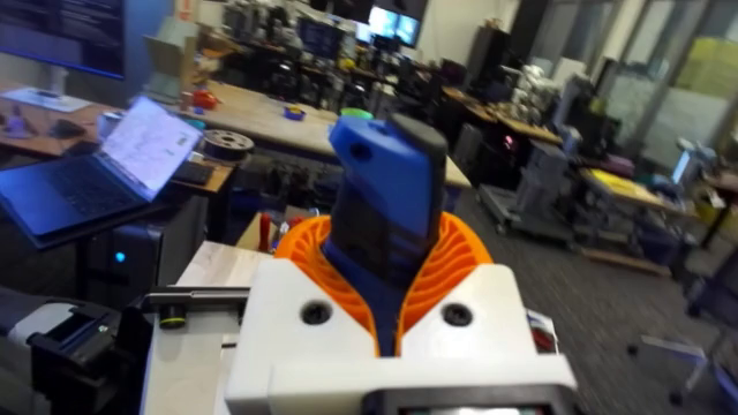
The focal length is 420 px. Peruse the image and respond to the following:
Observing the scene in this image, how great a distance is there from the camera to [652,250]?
13.389 ft

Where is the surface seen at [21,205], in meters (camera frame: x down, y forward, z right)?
(0.017, 0.955, -0.803)

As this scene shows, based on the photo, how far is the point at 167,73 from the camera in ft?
6.948

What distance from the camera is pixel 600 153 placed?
14.626 feet

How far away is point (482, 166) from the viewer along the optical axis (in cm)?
491.3

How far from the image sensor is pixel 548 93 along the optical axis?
15.485ft

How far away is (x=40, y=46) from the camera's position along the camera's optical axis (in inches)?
62.96

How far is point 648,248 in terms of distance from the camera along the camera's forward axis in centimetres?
409.1

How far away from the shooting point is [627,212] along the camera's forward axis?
4075 millimetres

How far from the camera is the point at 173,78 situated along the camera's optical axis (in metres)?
2.124
